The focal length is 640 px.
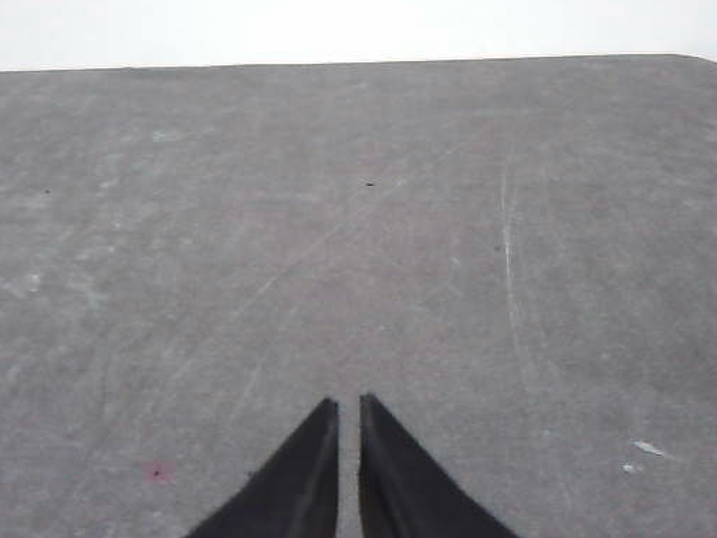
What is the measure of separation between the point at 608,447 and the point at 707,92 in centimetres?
47.0

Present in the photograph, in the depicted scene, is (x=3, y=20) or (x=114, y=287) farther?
(x=3, y=20)

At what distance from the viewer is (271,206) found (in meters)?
0.427

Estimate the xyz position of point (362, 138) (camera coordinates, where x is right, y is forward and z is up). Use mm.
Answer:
(3, 520, 106)

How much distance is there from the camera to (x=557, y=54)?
687mm

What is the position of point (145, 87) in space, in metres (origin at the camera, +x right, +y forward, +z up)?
(-0.209, 0.628, 0.179)

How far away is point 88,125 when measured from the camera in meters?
0.547

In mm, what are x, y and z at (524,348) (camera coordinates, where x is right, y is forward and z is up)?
(79, 308, -38)

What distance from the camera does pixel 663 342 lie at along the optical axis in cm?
31.2

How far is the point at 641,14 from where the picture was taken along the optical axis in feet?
2.185

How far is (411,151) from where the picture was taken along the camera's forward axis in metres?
0.498

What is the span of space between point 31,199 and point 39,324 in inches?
5.84

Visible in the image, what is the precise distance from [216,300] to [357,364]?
3.53 inches

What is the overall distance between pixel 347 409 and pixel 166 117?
15.15 inches

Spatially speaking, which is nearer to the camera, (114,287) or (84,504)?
(84,504)

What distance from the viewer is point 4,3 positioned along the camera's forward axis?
25.16 inches

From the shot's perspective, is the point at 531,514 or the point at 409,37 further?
the point at 409,37

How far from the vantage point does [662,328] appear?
1.050ft

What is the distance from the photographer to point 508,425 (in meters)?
0.269

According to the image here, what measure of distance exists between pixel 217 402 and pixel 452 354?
0.110 m

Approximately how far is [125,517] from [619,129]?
0.467 metres

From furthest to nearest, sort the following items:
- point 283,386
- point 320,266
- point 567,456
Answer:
point 320,266 → point 283,386 → point 567,456

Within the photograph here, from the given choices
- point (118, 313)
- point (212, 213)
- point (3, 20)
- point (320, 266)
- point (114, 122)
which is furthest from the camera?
point (3, 20)
